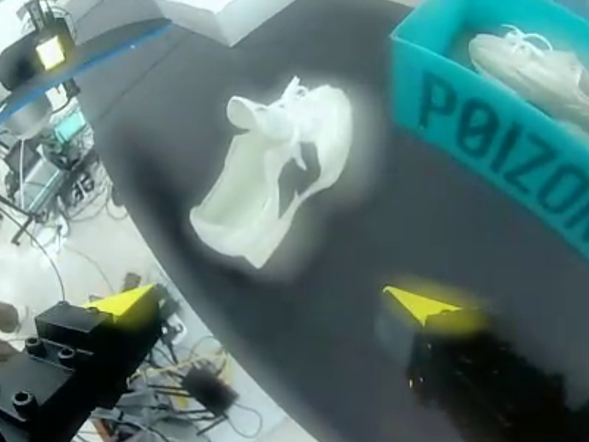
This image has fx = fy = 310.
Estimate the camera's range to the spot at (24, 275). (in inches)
Approximately 63 inches.

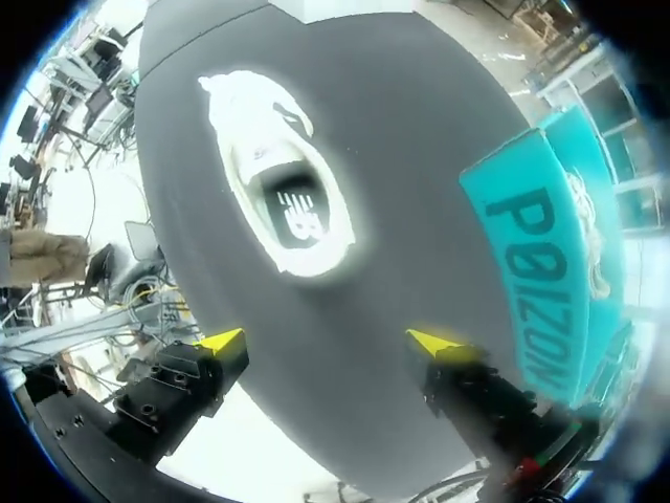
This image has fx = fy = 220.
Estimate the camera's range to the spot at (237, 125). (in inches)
Approximately 6 inches.

